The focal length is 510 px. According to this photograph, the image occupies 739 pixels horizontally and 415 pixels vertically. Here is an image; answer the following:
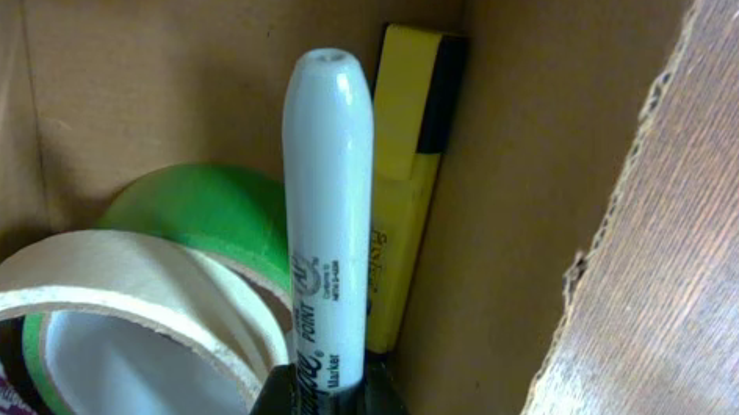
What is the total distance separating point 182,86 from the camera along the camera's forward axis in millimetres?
158

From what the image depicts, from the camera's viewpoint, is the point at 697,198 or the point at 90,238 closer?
the point at 90,238

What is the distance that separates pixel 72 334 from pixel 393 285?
103mm

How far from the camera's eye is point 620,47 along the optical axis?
72 mm

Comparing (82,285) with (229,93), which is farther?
(229,93)

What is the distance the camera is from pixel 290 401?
0.250 feet

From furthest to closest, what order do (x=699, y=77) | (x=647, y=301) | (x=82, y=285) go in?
(x=647, y=301), (x=699, y=77), (x=82, y=285)

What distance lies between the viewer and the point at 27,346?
141 millimetres

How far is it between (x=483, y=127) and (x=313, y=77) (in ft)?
0.23

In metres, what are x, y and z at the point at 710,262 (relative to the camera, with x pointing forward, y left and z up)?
(0.202, -0.130, -0.021)

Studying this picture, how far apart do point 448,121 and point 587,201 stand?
0.08 m

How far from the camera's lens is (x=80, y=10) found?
0.479ft

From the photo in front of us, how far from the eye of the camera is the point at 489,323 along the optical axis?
0.347ft

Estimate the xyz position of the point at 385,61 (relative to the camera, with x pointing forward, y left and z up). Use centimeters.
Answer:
(14.4, -0.4, 4.1)

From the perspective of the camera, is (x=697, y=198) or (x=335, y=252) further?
(x=697, y=198)

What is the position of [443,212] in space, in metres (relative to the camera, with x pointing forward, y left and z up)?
(0.148, -0.021, -0.001)

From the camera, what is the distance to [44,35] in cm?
14.8

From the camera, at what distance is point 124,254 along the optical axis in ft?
0.36

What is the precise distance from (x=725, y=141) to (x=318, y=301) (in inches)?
6.68

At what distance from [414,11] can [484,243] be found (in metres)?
0.08

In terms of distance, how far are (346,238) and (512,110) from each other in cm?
5.4

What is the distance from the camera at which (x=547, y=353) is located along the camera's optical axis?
3.16 inches

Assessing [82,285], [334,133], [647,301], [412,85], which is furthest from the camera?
[647,301]
